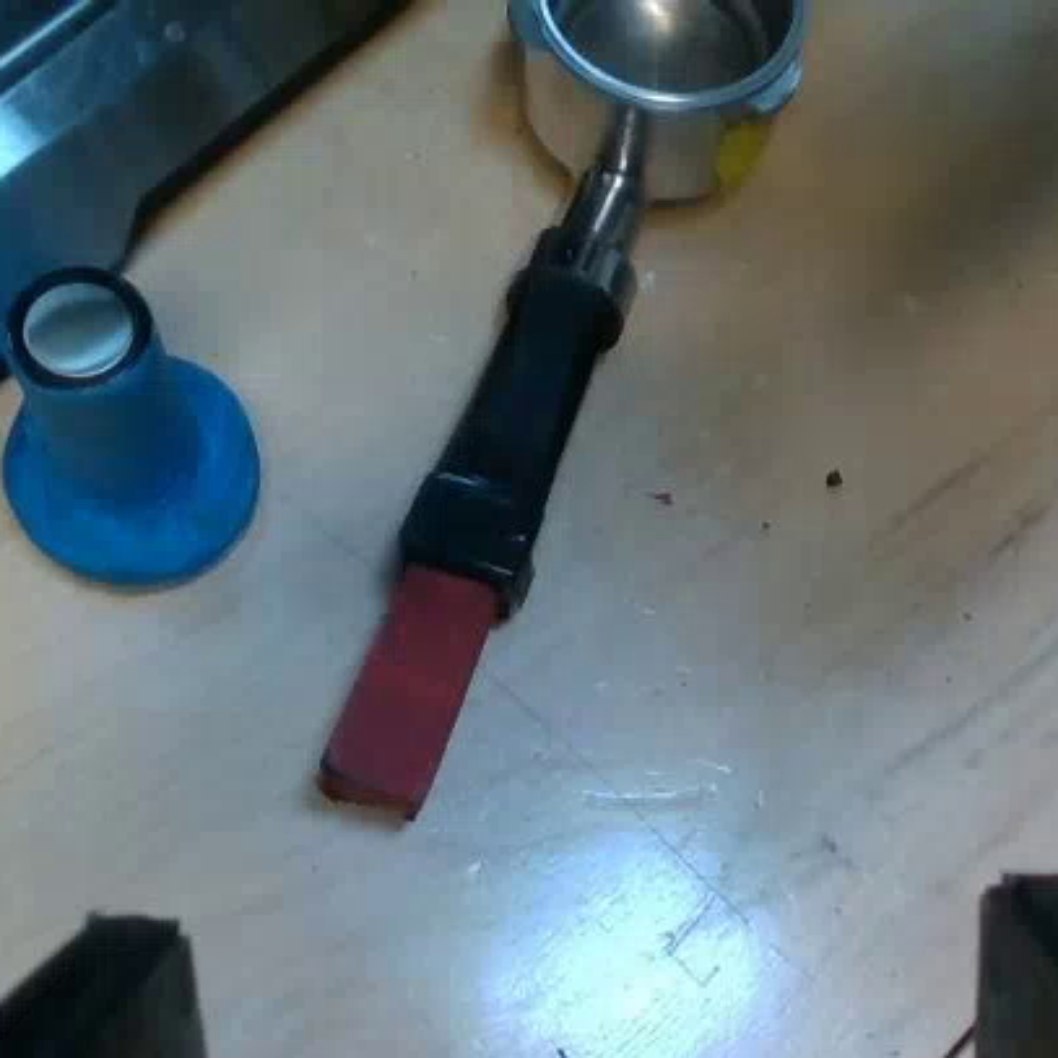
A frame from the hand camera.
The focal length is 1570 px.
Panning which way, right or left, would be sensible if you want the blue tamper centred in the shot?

left

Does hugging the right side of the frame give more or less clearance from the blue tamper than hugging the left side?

more

